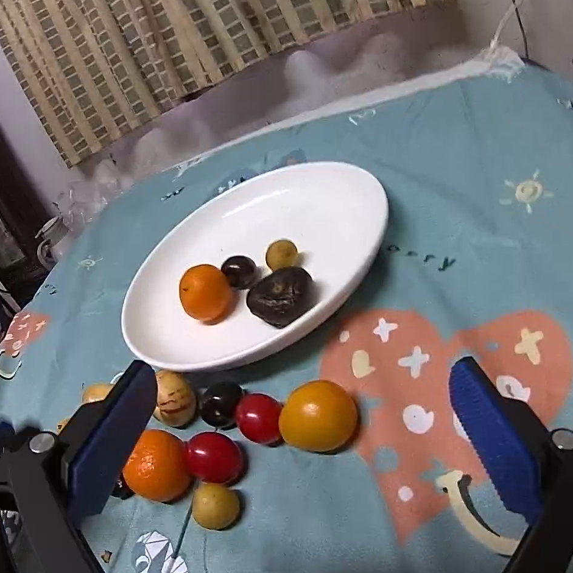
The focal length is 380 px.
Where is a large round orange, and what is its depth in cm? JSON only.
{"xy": [156, 469], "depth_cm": 17.3}
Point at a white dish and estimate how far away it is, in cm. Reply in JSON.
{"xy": [332, 209], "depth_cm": 34.2}
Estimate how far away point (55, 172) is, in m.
1.347
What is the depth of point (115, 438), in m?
0.075
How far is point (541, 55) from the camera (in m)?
0.821
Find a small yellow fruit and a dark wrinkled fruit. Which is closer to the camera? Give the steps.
Small yellow fruit: pixel (214, 502), depth: about 15.7 cm
Dark wrinkled fruit: pixel (278, 299), depth: about 25.2 cm
Compare the depths: 15.7 < 25.2
Closer: small yellow fruit
